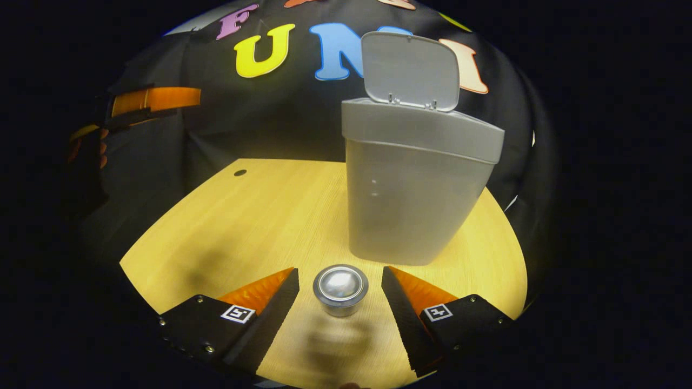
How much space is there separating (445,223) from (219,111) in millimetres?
826

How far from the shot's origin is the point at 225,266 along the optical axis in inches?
10.09

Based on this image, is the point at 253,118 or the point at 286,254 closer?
the point at 286,254

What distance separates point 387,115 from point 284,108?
1.744 ft

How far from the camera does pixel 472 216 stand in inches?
16.29

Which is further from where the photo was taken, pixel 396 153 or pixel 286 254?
pixel 286 254

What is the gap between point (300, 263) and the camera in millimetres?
288

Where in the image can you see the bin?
(416, 200)

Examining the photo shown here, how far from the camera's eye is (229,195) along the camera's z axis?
1.477 feet

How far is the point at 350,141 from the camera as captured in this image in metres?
0.168

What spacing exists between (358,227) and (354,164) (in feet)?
0.366

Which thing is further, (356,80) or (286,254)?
(356,80)

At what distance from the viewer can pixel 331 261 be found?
0.296 metres

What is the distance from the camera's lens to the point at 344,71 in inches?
16.46

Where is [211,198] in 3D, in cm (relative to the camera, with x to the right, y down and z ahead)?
(-42.6, -0.1, 43.5)

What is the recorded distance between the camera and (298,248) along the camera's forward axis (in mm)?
317

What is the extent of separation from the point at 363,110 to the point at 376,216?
0.485ft

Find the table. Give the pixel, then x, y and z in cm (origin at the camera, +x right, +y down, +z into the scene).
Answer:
(259, 216), at (-20.8, 4.8, 38.6)

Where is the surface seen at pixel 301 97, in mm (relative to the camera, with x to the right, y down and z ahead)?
(-147, -394, 487)
